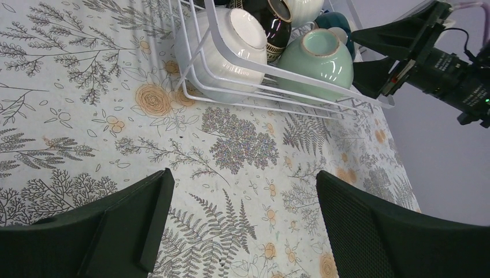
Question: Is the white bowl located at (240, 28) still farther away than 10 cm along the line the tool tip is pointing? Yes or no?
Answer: yes

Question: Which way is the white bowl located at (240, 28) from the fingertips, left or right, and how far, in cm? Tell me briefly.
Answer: Looks like 0.4 cm to the left.

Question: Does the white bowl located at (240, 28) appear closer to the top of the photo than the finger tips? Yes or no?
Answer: Yes.

